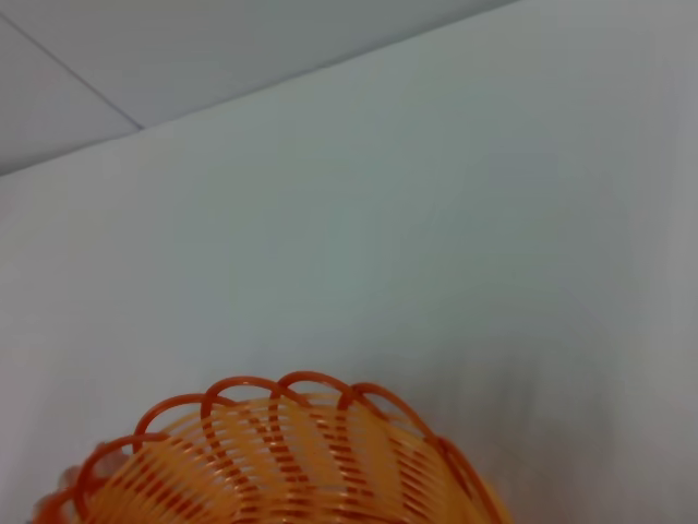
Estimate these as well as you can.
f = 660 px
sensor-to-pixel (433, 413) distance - 25.6 cm
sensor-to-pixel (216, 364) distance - 34.4 cm
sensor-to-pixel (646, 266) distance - 23.6 cm
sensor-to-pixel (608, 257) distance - 24.7 cm
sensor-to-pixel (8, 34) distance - 46.7 cm
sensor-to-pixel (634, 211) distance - 25.0 cm
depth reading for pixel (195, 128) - 48.7 cm
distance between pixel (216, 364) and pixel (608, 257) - 20.0 cm
